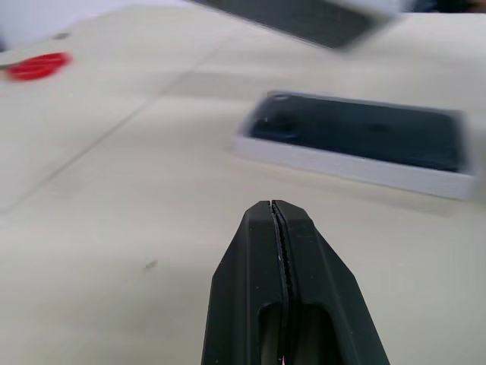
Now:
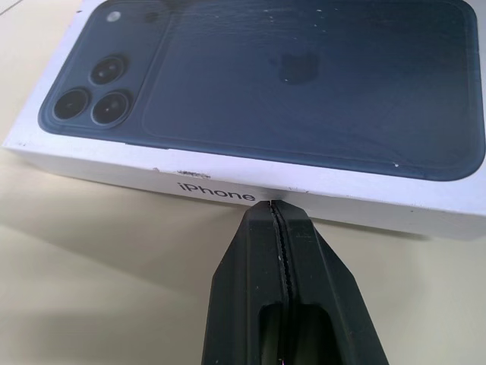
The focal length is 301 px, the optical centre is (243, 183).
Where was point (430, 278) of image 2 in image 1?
[430, 215]
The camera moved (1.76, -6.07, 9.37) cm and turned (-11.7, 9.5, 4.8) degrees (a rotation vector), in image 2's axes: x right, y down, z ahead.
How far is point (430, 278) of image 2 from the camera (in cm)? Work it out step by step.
In image 1: (430, 215)
Lens distortion: small
With the camera's turn undone = (430, 215) rotated by (11.7, -9.5, -4.8) degrees = (367, 141)
Shift in y = 141 - 278 = -137 px
Pixels from centre = 141 - 183 = -42 px
Depth = (focal length · move down - pixels from centre · move ahead) / shift = (301 · (-6.07) - (-42) · 9.37) / (-137) = (-1827.07 - (-393.54)) / (-137) = -1433.53 / (-137) = 10.5 cm
